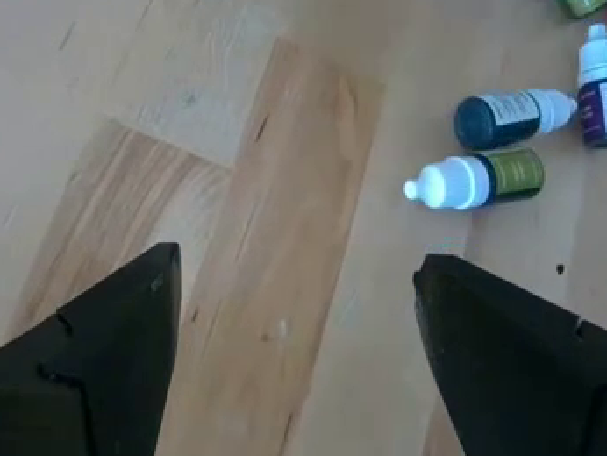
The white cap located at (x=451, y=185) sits 3.6 in from the gripper's fingertips.
